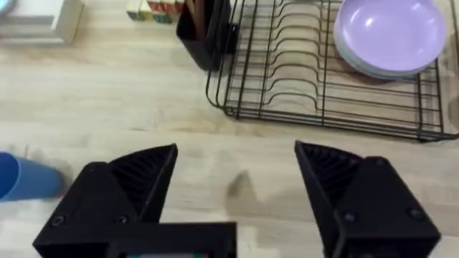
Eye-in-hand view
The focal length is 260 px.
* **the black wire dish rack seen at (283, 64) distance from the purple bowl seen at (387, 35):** 18.8 cm.
